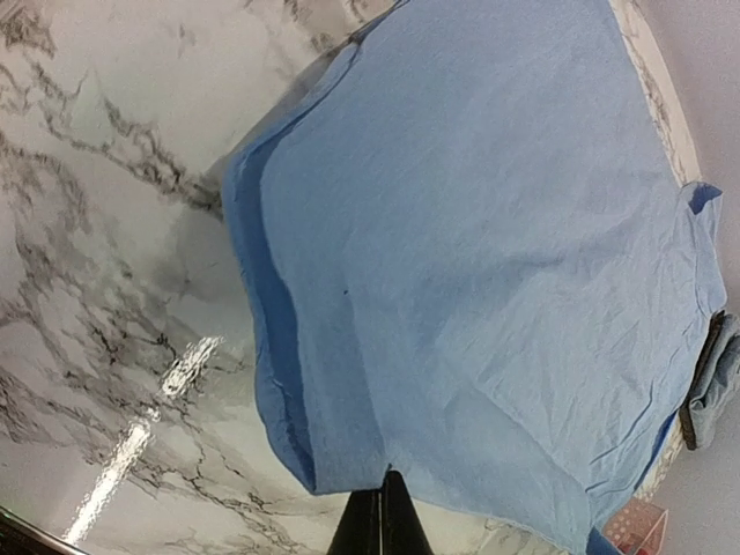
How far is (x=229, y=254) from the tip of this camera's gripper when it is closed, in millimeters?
129

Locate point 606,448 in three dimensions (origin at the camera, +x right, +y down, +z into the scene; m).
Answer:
(0.263, 0.187, 0.369)

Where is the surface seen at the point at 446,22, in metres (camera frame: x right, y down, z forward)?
(0.043, -0.163, 0.202)

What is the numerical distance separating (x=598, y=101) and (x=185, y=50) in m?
0.317

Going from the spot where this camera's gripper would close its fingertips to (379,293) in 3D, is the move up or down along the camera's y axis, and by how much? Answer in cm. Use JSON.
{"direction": "up", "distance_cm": 4.9}

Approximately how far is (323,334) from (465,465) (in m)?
0.157

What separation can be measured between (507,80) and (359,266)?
164 millimetres

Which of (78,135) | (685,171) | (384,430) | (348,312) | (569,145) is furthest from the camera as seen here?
(685,171)

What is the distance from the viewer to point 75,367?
0.490 ft

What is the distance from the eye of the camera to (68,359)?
14.7cm

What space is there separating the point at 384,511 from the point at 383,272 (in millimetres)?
151

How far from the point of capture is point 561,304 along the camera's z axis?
0.286m

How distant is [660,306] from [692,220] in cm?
13.3

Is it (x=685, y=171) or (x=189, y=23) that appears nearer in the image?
(x=189, y=23)

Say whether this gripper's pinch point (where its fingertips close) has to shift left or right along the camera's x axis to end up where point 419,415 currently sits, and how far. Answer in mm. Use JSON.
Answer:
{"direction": "right", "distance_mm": 26}

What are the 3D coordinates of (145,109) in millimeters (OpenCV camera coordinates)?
(-107, -81, 145)

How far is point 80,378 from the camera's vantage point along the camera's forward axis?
0.496 feet

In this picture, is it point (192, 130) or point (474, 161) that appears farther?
point (474, 161)

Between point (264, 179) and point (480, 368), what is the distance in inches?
7.17

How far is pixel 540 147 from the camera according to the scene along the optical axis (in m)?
0.253

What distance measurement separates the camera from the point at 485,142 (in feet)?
0.757

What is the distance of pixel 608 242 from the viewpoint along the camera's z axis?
0.303 metres

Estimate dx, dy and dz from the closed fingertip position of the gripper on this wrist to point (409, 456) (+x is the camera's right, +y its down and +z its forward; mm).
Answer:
(20, 59, 146)

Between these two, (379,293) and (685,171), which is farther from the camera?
(685,171)

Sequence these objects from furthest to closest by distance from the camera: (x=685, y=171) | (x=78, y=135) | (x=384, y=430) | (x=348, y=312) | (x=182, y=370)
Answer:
(x=685, y=171) → (x=384, y=430) → (x=348, y=312) → (x=182, y=370) → (x=78, y=135)

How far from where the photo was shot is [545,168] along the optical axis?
25.8 cm

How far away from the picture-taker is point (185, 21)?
14.2 cm
